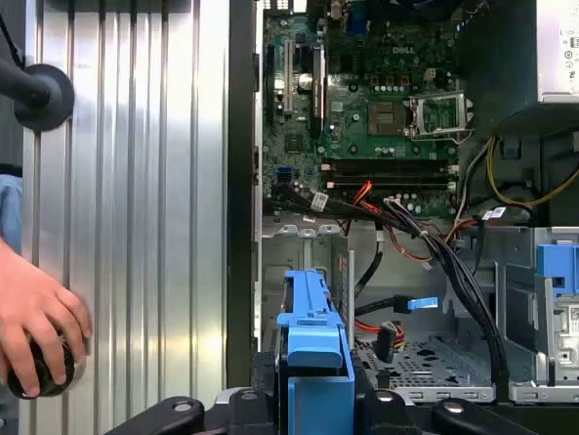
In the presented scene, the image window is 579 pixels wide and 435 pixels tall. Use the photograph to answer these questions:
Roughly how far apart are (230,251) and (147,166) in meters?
0.238

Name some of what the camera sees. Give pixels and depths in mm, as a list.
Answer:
- blue plug (422,304): 306 mm

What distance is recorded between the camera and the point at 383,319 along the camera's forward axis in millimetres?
476

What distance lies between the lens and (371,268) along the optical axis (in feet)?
1.384

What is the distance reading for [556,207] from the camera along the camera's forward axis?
1.432ft

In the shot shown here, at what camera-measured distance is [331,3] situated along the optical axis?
444mm

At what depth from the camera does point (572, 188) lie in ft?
1.359

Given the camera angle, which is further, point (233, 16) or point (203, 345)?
point (203, 345)

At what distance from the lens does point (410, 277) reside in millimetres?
477

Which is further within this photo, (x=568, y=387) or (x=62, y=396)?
(x=62, y=396)

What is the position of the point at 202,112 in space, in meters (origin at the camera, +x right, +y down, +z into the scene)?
(-0.108, -0.130, 0.481)

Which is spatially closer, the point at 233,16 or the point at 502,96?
the point at 233,16

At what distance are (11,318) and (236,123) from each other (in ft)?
1.082

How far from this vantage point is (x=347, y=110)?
46.5 cm

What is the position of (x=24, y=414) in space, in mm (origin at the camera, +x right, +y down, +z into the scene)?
(-319, 238, 461)

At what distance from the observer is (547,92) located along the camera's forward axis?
0.327m

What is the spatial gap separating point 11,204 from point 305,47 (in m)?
0.575

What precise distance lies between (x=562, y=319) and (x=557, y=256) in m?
0.053
